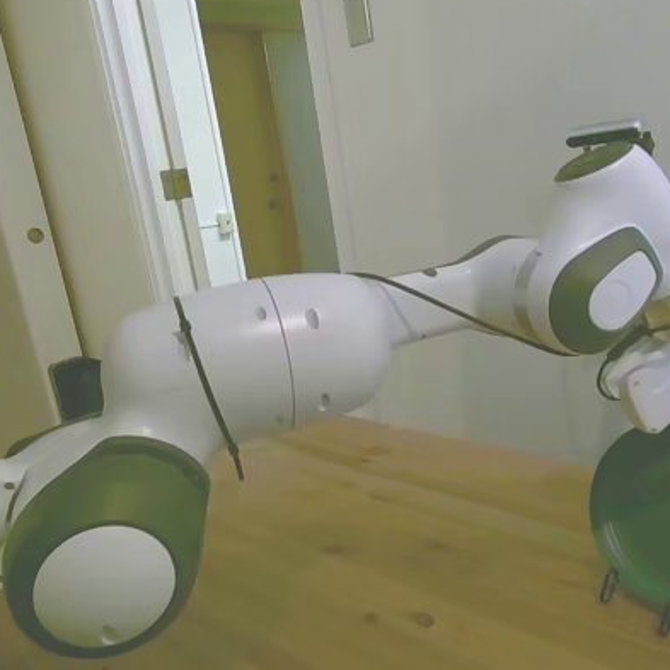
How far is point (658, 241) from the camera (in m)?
0.548
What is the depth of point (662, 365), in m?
0.614
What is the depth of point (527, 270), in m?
0.553
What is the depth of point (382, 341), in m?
0.480
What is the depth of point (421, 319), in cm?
59.7
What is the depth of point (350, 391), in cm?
45.7
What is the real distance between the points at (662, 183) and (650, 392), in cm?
19.2
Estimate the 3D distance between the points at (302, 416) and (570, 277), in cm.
23.0
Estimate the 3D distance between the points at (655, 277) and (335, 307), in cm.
26.4
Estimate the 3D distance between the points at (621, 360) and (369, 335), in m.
0.278
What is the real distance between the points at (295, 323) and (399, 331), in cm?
16.5
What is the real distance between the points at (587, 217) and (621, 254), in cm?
4.1
